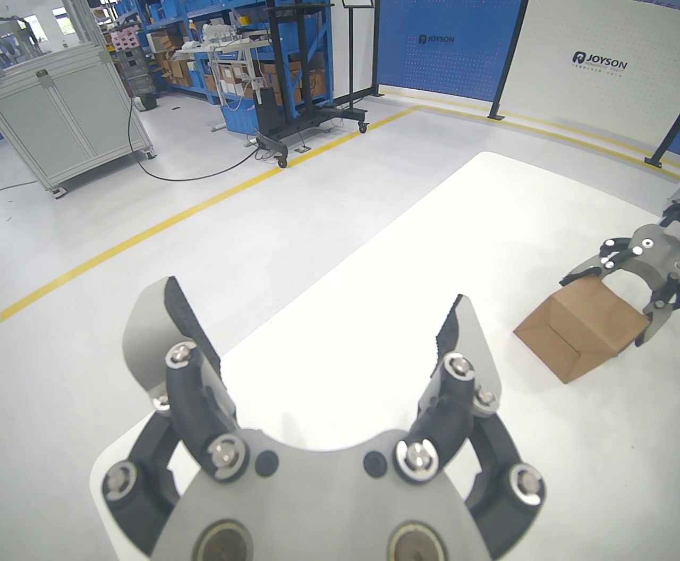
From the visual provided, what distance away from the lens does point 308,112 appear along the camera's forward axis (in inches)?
92.58

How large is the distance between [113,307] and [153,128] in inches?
120.37

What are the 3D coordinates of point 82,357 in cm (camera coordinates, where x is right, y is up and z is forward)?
(-103.7, -30.8, 102.5)

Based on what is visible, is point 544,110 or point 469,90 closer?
point 544,110

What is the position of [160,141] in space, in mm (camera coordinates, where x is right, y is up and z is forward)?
(-1834, 1610, 2732)

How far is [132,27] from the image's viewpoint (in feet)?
11.570

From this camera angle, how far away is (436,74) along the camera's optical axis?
2653 mm

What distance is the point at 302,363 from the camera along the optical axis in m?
0.306

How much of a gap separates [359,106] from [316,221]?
239.3 cm

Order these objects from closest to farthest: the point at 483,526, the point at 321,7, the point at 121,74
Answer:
1. the point at 483,526
2. the point at 321,7
3. the point at 121,74

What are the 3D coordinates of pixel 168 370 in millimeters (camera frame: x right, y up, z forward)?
(-43, -24, 69)

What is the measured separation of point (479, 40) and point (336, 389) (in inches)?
134.61

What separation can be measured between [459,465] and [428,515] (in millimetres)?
244

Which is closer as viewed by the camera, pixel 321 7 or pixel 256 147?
pixel 321 7

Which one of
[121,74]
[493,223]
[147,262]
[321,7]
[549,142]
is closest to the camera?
[493,223]

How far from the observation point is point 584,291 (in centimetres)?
26.6

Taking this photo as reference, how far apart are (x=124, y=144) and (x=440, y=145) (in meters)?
2.813

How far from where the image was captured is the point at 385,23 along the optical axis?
2.670 m

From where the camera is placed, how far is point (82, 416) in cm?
86.2

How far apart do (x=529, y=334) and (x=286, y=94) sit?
2.543 meters

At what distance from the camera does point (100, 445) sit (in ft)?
2.617

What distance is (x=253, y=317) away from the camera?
1.100 meters
